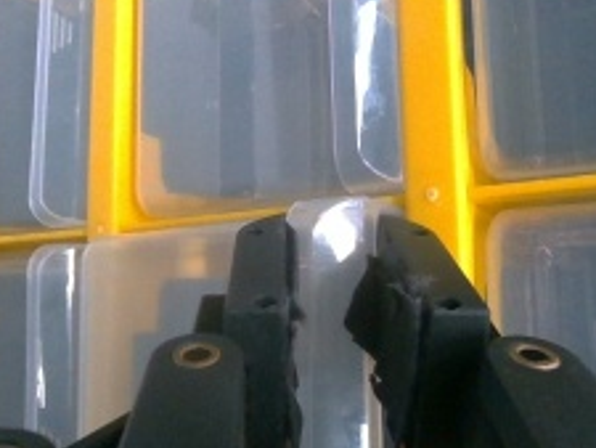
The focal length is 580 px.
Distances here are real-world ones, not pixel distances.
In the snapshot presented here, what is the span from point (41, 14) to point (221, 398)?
154 millimetres

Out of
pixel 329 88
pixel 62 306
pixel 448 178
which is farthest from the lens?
pixel 62 306

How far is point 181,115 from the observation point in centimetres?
15.9

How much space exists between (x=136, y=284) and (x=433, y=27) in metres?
0.088

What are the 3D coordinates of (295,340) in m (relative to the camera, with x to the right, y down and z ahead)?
(0.000, 0.019, 0.092)

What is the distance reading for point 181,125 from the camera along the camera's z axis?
0.521 ft

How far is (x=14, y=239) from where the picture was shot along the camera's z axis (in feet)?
0.606

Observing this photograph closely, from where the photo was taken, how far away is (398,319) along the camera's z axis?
0.083 metres

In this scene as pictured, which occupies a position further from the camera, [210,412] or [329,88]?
[329,88]

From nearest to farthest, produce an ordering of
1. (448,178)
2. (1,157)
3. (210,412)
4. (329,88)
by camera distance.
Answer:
(210,412)
(448,178)
(329,88)
(1,157)

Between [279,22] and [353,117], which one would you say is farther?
[279,22]

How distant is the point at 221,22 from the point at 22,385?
0.131 meters

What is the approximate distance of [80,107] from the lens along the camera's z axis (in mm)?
170

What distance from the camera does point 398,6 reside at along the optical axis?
12.3 centimetres

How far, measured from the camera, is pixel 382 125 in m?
0.121

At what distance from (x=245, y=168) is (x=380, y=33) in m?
0.047

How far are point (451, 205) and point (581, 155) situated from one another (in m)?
0.025

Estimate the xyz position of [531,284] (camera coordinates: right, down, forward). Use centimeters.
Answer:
(4.4, 1.2, 11.2)

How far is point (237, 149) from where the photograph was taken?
5.84 inches

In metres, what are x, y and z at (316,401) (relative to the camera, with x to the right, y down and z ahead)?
(0.003, 0.028, 0.092)

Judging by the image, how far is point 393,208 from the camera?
10.8 cm

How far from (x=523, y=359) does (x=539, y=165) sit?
5.2cm

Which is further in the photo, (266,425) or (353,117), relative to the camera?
(353,117)
